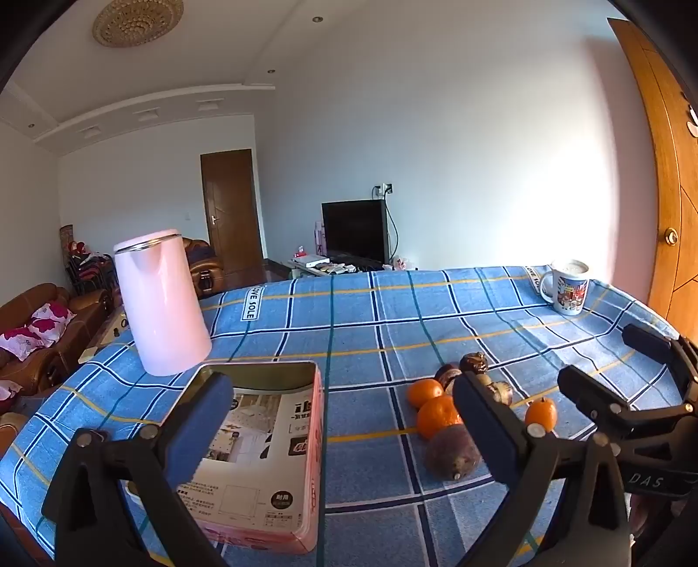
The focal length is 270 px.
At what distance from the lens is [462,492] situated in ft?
0.520

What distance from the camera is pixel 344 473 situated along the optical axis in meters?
0.198

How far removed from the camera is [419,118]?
134.2 cm

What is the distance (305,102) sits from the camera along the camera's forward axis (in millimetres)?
2299

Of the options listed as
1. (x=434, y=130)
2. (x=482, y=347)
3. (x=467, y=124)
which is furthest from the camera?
(x=434, y=130)

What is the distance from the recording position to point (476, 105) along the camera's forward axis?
1008 millimetres

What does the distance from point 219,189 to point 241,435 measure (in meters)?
4.438

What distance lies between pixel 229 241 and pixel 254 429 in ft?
14.384

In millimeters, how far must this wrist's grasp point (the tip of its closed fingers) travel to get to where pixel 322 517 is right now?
140

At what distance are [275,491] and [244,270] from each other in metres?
4.533

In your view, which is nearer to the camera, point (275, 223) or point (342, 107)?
point (342, 107)

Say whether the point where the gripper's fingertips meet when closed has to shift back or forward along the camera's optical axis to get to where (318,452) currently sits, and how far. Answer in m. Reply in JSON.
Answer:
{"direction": "forward", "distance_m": 0.074}

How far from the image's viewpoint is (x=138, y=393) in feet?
0.964

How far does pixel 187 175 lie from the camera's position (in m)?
3.351

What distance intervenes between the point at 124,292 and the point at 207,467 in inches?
11.16

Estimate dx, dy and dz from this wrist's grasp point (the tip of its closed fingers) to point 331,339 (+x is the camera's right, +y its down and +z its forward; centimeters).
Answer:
(-1.5, 3.2, 29.8)

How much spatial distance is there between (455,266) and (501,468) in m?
1.593

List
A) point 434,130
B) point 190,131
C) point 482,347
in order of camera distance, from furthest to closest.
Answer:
point 190,131
point 434,130
point 482,347

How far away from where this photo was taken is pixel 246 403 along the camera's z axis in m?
0.290

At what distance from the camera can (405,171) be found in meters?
1.586

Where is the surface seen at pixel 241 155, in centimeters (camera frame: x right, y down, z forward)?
(-167.9, -240.8, 379.3)

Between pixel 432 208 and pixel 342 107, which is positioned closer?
pixel 432 208

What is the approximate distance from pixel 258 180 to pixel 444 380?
4611 mm

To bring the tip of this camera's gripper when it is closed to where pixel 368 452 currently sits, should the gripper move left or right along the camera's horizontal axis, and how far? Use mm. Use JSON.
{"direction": "right", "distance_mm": 25}

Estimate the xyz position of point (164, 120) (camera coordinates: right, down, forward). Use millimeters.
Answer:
(-2726, -2742, 2738)

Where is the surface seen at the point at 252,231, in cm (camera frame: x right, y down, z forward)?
(-153.1, -115.1, 430.9)

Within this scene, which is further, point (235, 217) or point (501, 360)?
point (235, 217)
